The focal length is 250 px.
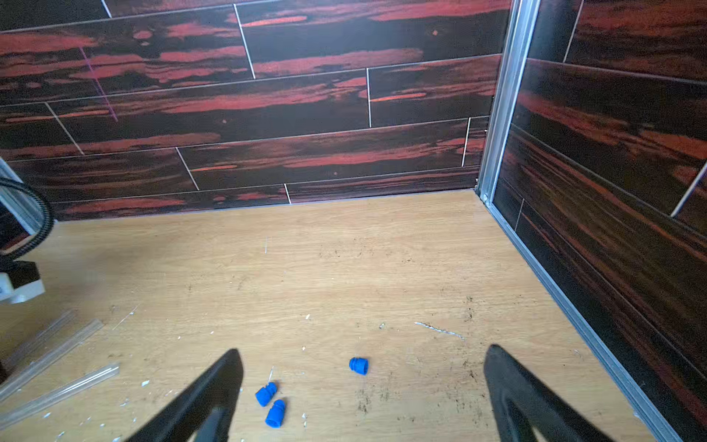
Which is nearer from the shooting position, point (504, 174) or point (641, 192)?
point (641, 192)

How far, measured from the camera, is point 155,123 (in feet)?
1.787

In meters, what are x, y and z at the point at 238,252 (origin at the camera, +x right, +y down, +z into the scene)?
(-0.237, 0.061, 0.490)

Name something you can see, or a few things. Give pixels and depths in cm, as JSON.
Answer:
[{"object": "single stopper", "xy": [358, 366], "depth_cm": 29.3}]

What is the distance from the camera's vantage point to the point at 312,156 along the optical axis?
588 millimetres

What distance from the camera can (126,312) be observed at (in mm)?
396

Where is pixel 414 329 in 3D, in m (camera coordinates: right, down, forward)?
(0.075, 0.137, 0.330)

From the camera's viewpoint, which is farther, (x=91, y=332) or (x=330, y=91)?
(x=330, y=91)

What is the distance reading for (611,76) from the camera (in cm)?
30.7

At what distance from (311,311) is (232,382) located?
0.287 metres

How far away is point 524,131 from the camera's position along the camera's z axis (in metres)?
0.483

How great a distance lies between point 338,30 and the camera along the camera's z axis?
45.6 centimetres

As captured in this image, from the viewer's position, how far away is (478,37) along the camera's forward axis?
468 millimetres

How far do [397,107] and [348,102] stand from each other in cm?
10.7

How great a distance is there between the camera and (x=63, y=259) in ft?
1.723

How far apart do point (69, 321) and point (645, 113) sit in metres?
0.829

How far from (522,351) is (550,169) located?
29.2 centimetres

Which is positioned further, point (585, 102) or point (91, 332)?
point (91, 332)
